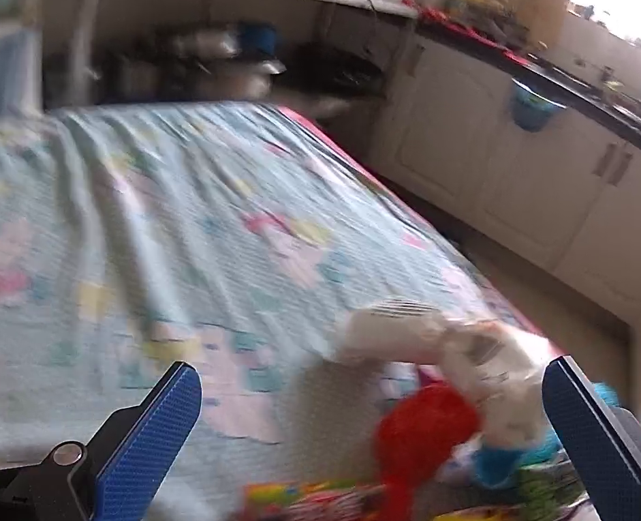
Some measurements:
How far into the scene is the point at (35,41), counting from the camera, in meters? 0.495m
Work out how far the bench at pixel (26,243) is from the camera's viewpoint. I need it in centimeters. 30.5cm
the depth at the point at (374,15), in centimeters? 135.5cm
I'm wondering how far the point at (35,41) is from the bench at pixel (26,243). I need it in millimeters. 436mm
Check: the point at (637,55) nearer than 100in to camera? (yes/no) Yes
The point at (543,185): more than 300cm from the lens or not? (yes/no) No
